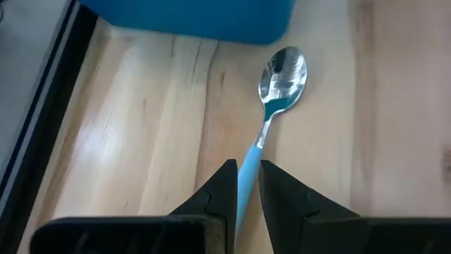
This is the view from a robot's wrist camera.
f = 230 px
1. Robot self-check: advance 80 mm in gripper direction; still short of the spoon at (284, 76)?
No.
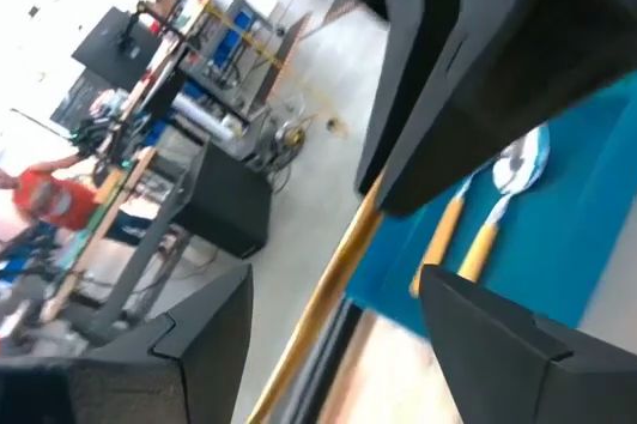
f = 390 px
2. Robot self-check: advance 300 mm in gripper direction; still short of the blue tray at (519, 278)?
No.
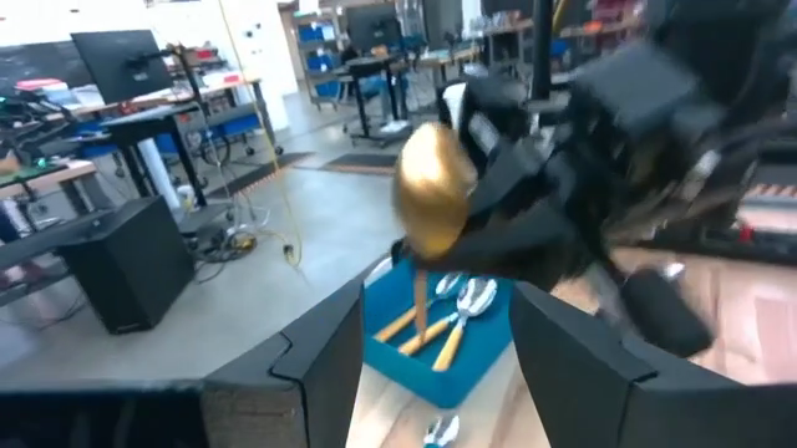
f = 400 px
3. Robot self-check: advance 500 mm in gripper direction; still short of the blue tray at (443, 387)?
No.
